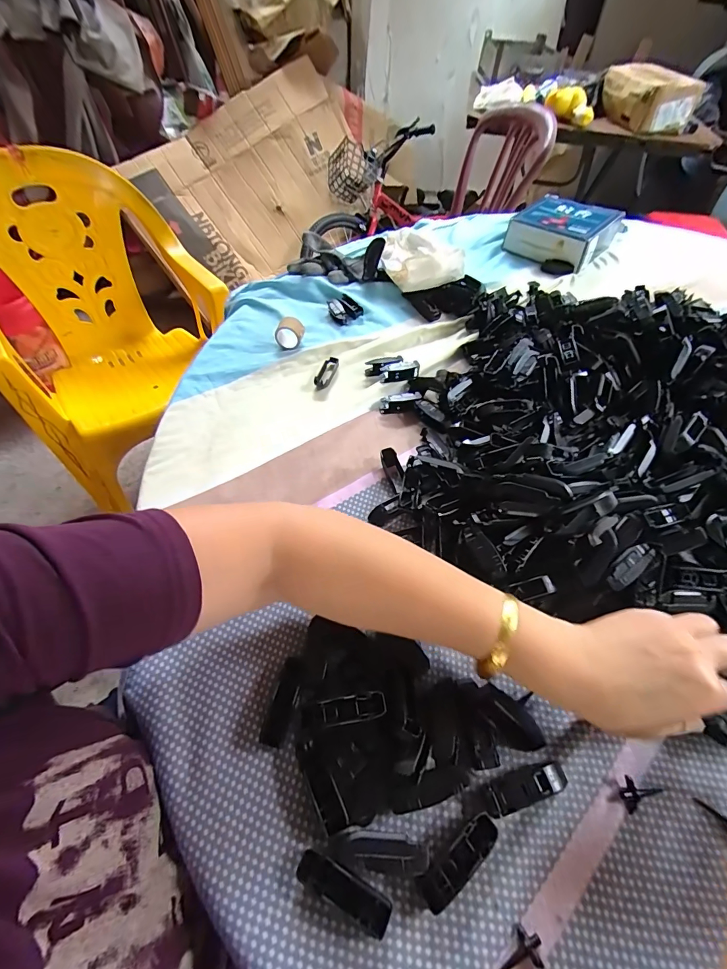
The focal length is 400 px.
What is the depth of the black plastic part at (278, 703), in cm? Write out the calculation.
Edge pixels: (299, 656), (267, 748)
True size ≈ 7.0 cm
Size in pixels = √((299 − 267)² + (748 − 656)²) = 97 px
Depth = focal length × true size ÷ size in pixels = 400 × 7.0 ÷ 97 = 28.9 cm
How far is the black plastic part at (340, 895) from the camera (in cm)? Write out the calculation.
Edge pixels: (301, 857), (388, 924)
True size ≈ 6.3 cm
Size in pixels = √((388 − 301)² + (924 − 857)²) = 110 px
Depth = focal length × true size ÷ size in pixels = 400 × 6.3 ÷ 110 = 22.9 cm
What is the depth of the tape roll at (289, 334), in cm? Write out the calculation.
Edge pixels: (289, 316), (289, 351)
True size ≈ 4.6 cm
Size in pixels = 351 − 316 = 35 px
Depth = focal length × true size ÷ size in pixels = 400 × 4.6 ÷ 35 = 52.6 cm
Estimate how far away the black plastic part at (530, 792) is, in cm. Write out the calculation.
Edge pixels: (485, 804), (562, 769)
True size ≈ 5.5 cm
Size in pixels = √((562 − 485)² + (804 − 769)²) = 85 px
Depth = focal length × true size ÷ size in pixels = 400 × 5.5 ÷ 85 = 25.9 cm
